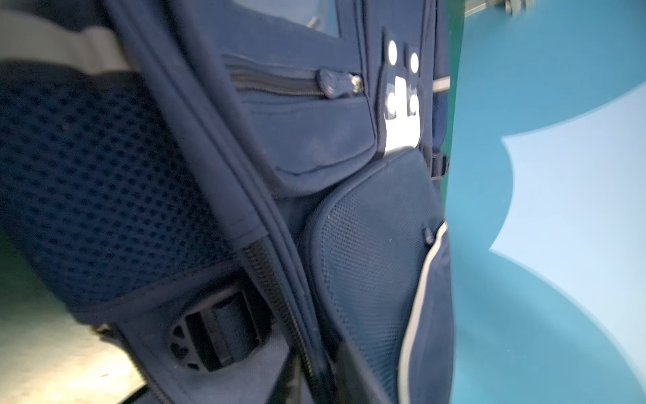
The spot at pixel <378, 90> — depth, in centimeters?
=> 14.0cm from the camera.
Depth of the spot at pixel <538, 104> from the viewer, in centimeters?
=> I'd say 38.0cm.
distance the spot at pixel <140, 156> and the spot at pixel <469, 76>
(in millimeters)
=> approx 554mm
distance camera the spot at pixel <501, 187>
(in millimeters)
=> The spot at pixel <501, 187> sits about 420mm away.
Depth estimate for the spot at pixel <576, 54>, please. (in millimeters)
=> Depth: 349mm.
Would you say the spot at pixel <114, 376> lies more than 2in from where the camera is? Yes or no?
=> yes
